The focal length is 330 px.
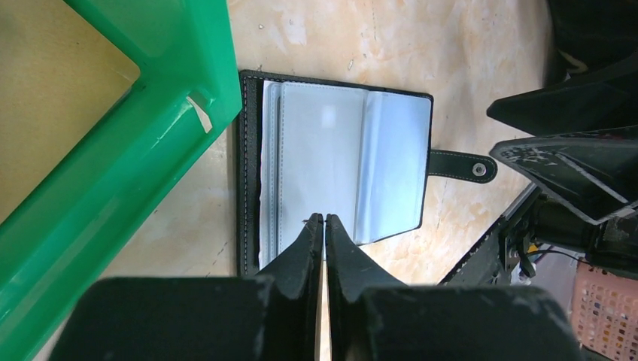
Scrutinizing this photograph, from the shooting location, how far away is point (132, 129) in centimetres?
9.0

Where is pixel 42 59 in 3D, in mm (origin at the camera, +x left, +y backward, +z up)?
(79, -90, 34)

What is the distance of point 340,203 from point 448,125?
13.8cm

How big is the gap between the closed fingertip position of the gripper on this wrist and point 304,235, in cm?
3.3

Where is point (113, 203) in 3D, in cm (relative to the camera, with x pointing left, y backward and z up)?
(5.7, -8.7, -0.6)

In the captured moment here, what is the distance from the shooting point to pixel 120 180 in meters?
0.085

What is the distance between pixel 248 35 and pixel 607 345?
100.6cm

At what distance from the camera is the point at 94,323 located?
31 millimetres

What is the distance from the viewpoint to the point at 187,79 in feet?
0.294

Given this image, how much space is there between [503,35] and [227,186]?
0.988 feet

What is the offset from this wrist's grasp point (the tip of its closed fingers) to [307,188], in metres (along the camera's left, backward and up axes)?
(0.009, -0.021, 0.015)

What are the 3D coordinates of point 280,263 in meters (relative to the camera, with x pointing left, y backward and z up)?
(0.012, -0.089, -0.023)

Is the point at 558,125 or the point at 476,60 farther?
the point at 476,60

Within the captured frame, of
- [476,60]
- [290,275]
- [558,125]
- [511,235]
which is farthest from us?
[511,235]

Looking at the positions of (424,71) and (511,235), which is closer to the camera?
(424,71)

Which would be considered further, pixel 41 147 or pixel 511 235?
pixel 511 235

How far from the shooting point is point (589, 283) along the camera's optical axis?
715mm

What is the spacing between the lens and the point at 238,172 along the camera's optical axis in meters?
0.150

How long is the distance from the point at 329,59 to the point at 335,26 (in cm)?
1.8

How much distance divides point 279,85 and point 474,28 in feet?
0.678

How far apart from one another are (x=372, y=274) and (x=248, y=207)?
0.086m

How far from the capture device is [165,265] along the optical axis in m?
0.140

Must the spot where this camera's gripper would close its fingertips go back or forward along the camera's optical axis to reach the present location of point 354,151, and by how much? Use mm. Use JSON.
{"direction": "forward", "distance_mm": 39}

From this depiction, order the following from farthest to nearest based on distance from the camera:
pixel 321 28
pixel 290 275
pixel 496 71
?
pixel 496 71, pixel 321 28, pixel 290 275

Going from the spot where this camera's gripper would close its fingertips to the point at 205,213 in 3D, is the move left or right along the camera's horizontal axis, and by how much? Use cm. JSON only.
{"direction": "left", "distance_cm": 5.4}

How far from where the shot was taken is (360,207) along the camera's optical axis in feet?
0.659

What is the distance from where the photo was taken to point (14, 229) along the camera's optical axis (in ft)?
0.278
